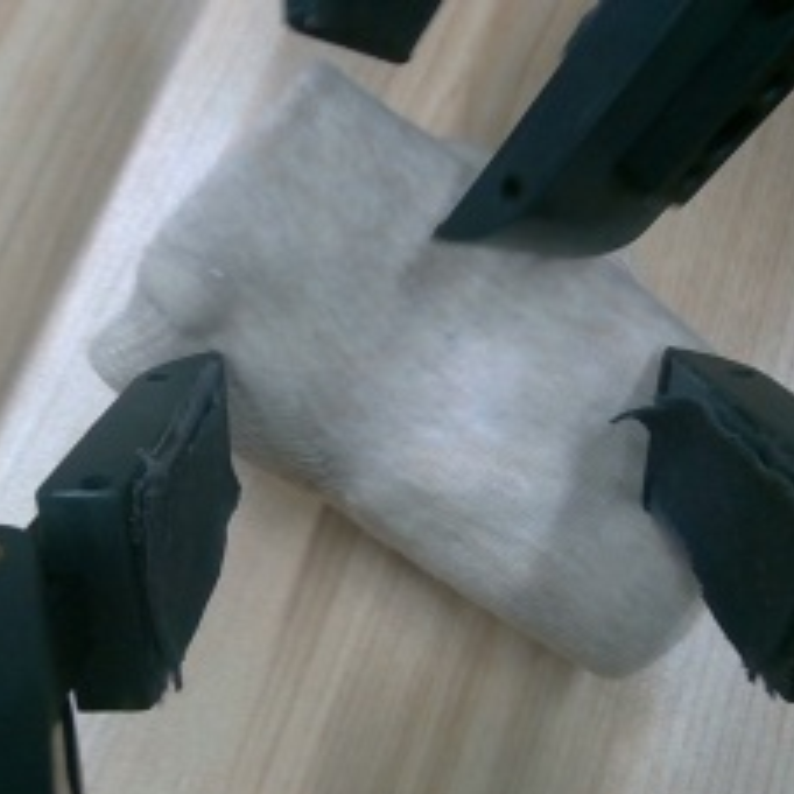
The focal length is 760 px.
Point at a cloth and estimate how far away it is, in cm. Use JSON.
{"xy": [442, 362], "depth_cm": 11.0}
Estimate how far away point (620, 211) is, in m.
0.102
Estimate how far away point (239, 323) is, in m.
0.098
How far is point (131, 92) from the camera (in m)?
0.148
